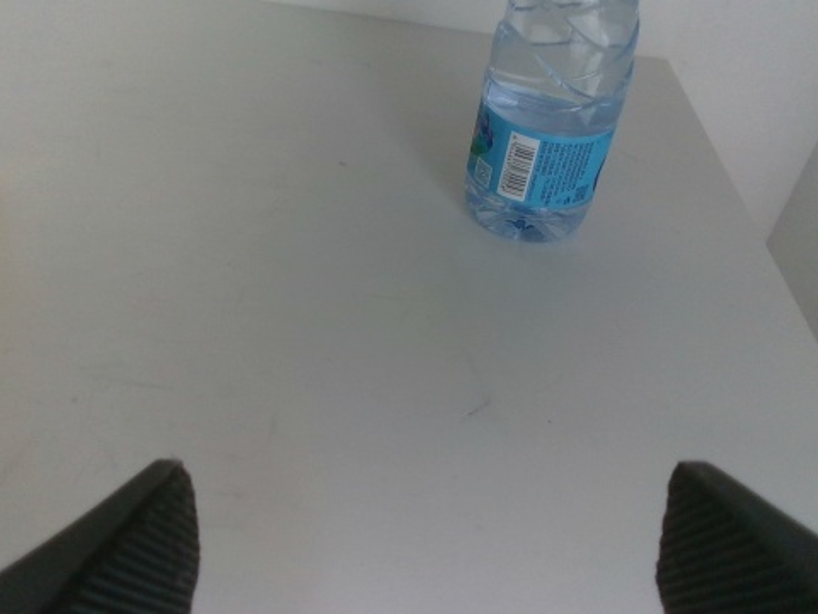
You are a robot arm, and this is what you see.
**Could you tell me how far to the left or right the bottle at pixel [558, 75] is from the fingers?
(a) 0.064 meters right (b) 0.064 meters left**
(a)

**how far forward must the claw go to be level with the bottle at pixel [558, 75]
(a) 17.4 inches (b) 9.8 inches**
(b)

